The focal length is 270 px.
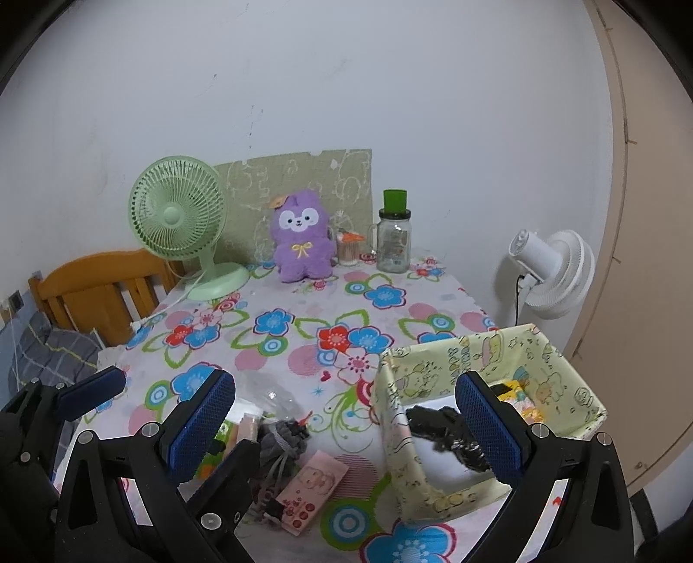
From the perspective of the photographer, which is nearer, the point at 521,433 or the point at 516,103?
the point at 521,433

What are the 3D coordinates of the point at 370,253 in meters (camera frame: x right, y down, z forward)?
(0.072, -0.117, 0.723)

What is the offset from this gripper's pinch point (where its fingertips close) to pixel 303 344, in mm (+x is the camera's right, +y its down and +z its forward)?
(-65, 38, 280)

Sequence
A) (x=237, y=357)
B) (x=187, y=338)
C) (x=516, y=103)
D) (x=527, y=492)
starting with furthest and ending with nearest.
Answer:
(x=516, y=103) → (x=187, y=338) → (x=237, y=357) → (x=527, y=492)

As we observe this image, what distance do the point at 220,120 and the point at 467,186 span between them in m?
0.691

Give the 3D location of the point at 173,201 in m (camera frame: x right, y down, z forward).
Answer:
(-0.315, -0.175, 0.396)

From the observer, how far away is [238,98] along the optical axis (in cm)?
48.9

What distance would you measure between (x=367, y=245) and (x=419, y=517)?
66.0 centimetres

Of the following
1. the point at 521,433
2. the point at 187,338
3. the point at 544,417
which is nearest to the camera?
the point at 521,433

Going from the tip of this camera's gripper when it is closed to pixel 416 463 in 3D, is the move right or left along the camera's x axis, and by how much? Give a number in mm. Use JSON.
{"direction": "right", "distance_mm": 46}

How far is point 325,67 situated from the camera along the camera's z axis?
1.553ft

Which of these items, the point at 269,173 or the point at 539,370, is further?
the point at 269,173

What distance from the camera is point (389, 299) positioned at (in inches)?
20.17

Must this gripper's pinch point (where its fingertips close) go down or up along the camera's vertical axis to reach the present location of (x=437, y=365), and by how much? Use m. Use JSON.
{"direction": "down", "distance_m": 0.034}

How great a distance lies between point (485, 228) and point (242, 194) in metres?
0.710

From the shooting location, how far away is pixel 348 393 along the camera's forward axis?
0.323 meters

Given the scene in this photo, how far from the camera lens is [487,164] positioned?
625mm

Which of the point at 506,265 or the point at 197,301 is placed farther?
the point at 506,265

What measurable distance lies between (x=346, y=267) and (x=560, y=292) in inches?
23.36

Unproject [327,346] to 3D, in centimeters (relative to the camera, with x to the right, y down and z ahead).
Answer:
(-2.7, 7.6, 40.1)

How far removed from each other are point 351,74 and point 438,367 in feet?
2.190

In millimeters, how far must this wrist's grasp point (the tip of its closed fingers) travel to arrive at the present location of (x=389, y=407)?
96

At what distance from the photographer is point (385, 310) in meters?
0.480

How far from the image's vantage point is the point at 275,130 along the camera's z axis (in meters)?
0.550

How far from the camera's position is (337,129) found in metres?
0.566

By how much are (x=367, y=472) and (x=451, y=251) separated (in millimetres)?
683

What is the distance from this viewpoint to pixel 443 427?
22.3 centimetres
